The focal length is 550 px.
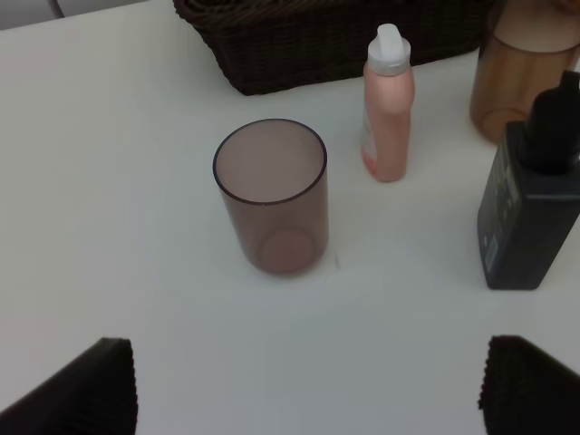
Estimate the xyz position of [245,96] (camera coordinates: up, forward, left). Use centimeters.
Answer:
(11.2, 52.3, 4.2)

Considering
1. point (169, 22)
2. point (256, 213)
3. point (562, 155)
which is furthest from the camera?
point (169, 22)

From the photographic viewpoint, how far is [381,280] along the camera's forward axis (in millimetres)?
406

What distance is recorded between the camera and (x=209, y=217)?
0.444 meters

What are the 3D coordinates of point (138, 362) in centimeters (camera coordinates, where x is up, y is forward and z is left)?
(-10.1, 37.7, 10.3)

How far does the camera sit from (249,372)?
0.370m

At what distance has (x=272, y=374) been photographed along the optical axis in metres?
0.369

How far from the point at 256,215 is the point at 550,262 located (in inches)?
7.47

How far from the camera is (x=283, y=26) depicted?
0.450 m

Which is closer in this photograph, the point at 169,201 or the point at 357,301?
the point at 357,301

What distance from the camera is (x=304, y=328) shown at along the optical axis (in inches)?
15.23

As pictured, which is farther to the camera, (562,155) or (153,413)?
(153,413)

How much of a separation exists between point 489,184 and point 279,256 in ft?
0.497

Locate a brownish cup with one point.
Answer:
(273,200)

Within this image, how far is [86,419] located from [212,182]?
0.382 m

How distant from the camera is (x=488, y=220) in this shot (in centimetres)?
38.1

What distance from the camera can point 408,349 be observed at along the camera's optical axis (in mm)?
375

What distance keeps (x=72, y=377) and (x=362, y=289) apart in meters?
0.325
